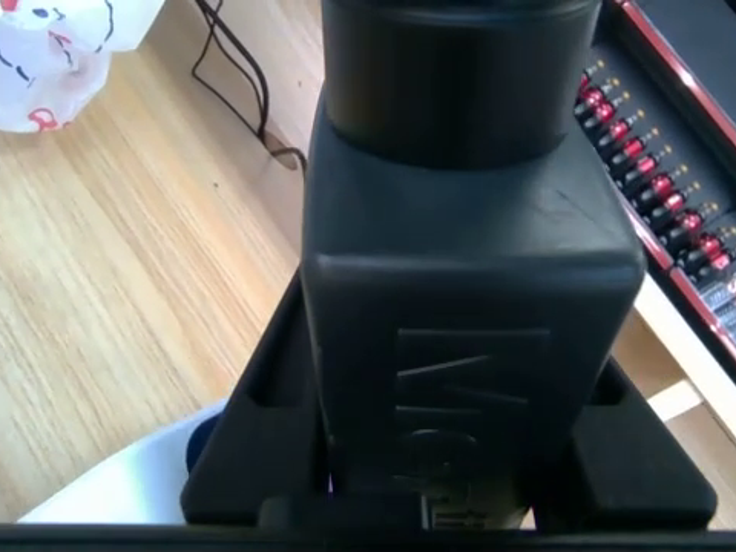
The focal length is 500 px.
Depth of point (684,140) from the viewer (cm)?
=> That's 163.2 centimetres.
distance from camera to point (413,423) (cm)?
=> It's 6.8 centimetres away.
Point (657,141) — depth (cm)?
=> The depth is 162.5 centimetres.
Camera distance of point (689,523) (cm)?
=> It's about 6.3 centimetres away.
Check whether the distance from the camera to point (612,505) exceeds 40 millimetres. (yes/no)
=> Yes
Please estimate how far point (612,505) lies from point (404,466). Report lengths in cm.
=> They're about 2.9 centimetres apart.
